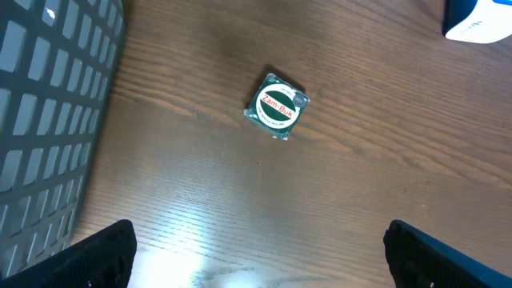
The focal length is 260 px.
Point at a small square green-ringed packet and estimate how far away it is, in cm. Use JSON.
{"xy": [274, 110], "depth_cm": 32.4}
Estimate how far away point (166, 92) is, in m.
0.332
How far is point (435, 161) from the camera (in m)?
0.385
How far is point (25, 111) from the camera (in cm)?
15.7
